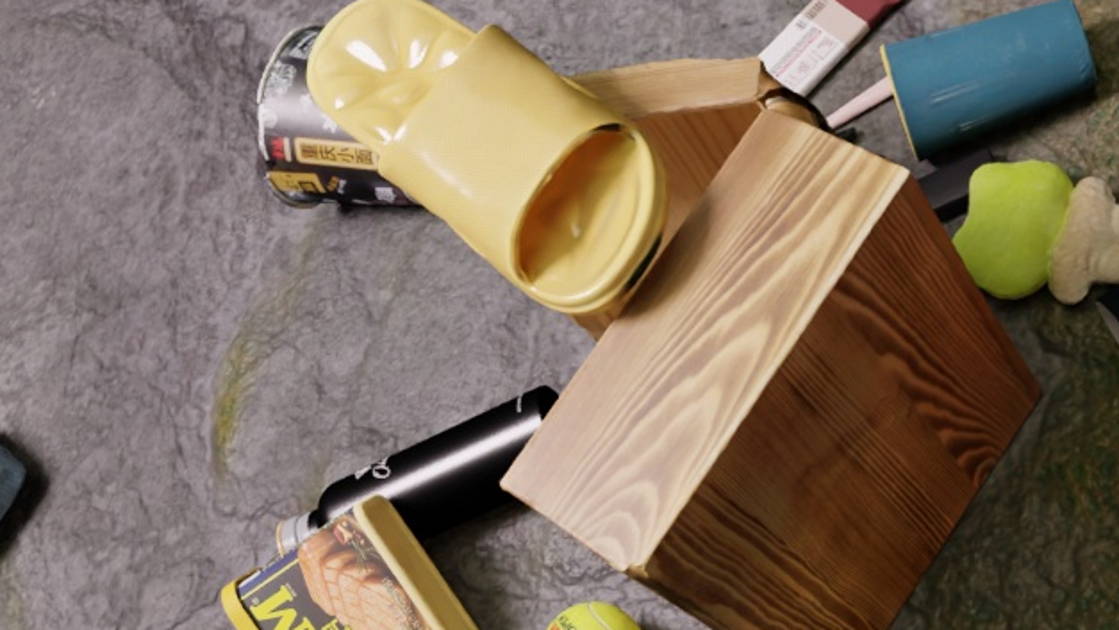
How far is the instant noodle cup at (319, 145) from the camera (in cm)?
120.3
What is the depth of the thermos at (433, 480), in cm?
108.8
